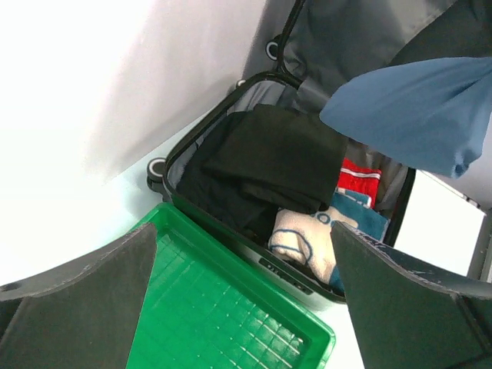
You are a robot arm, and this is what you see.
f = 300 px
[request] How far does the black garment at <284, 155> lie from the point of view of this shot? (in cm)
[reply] 56.1
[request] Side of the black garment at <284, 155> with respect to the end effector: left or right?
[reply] right
